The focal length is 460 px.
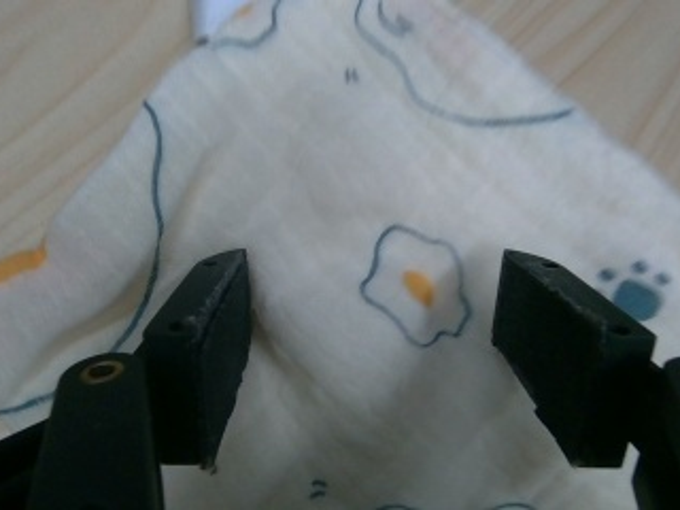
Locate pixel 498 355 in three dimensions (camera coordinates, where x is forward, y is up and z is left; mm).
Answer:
(92, -20, -32)

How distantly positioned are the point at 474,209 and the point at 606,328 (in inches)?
2.09

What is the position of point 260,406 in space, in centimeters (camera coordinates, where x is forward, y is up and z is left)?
(8.6, -2.8, 1.5)

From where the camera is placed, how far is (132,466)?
0.155ft

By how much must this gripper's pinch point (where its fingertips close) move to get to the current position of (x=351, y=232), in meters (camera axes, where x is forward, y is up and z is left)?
(-0.003, 0.013, 0.005)

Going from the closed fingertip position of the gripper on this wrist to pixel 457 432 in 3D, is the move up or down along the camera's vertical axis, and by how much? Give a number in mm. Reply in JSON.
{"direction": "down", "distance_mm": 25}

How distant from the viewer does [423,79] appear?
0.12m

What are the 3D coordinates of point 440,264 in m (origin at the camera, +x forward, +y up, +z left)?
(0.111, -0.002, -0.024)

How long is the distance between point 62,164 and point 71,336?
0.05m

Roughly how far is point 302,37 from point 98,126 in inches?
2.41

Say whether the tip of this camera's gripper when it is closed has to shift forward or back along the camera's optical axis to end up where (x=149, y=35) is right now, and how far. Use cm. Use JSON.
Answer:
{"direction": "forward", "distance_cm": 2.3}

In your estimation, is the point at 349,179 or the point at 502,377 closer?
the point at 502,377

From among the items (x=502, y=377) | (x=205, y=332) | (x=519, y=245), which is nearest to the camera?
(x=205, y=332)

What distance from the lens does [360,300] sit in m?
0.10

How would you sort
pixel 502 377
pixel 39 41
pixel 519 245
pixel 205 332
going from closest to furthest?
pixel 205 332 → pixel 502 377 → pixel 519 245 → pixel 39 41

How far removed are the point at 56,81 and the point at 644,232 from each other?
6.34 inches

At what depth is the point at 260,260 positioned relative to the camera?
10.1 centimetres

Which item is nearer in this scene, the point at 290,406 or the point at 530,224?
the point at 290,406

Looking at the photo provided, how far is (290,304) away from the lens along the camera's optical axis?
0.09m

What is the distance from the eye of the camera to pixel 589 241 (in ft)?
0.36

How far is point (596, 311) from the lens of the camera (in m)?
0.07

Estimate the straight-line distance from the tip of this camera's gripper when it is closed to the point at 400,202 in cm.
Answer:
2.1

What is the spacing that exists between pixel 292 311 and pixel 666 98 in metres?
0.14

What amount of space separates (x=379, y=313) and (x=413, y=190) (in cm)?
3.3

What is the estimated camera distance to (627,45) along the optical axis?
149 millimetres

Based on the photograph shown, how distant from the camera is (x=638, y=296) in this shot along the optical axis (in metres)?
0.11

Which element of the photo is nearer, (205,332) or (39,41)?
(205,332)
